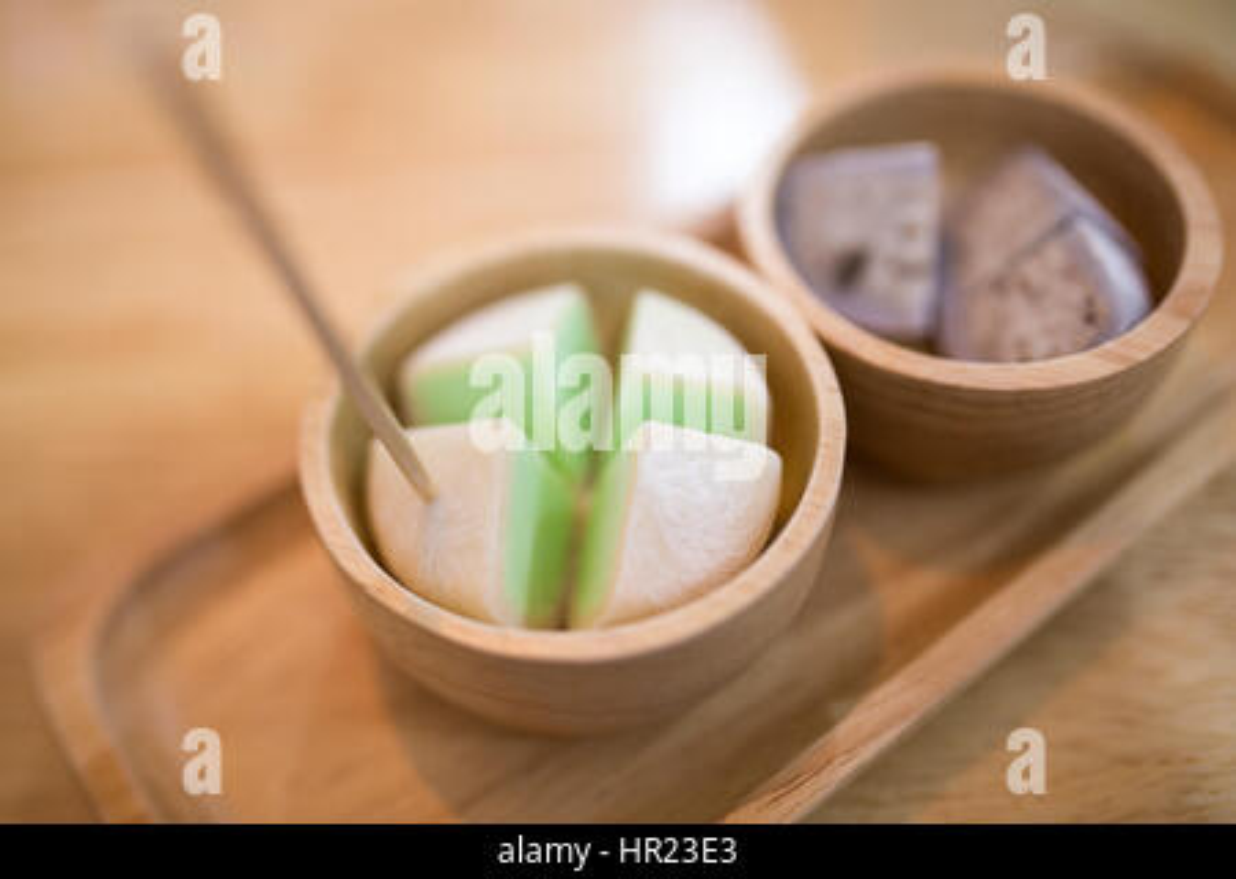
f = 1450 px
**Question:** What is the Euclidean distance between the bowl rim at (635, 630) and the white mochi slice at (671, 523)? Tell me briefly.
**Answer:** Somewhere around 2.6 centimetres.

**Question:** How far does the white mochi slice at (671, 523) lie from the point of view of this shot? Answer in a sentence.
**Answer:** It's 28.3 centimetres away.

**Question:** Which object, the green mochi slice at (517, 388) or the bowl rim at (635, 630), has more distance to the camera? Answer in a sentence.
**Answer:** The green mochi slice, it's more distant.

**Question:** Is the wooden bowl at (630, 649) nearer the camera than the chocolate mochi piece at (1047, 300), or is it the reverse? Answer in a sentence.
**Answer:** The wooden bowl is nearer.

